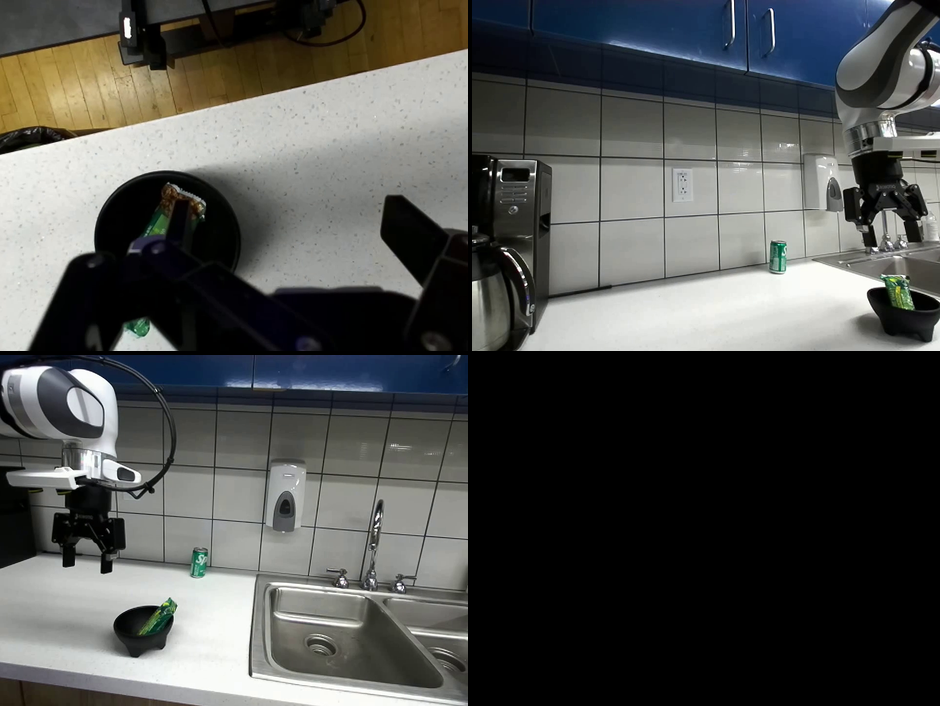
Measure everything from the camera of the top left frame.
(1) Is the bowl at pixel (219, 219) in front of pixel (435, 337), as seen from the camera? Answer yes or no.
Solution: no
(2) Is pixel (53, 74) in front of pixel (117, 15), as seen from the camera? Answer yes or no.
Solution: no
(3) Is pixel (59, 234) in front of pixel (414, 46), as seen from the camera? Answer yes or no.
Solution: yes
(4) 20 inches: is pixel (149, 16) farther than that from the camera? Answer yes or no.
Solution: no
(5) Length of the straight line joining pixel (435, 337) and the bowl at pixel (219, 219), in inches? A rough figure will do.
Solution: 10 inches
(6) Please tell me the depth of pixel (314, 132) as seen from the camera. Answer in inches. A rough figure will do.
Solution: 13 inches
